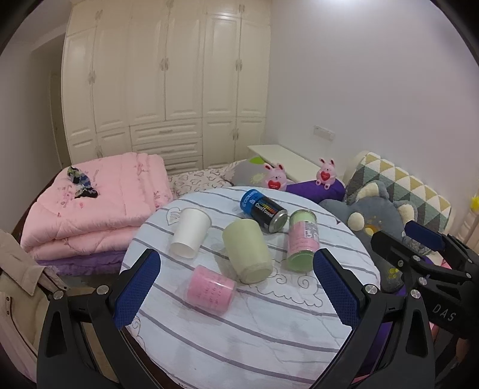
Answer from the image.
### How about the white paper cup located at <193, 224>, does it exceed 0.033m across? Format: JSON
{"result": true}

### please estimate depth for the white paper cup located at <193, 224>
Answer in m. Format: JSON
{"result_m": 0.352}

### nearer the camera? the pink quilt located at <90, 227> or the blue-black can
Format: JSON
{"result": "blue-black can"}

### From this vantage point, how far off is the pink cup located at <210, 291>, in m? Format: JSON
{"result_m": 0.238}

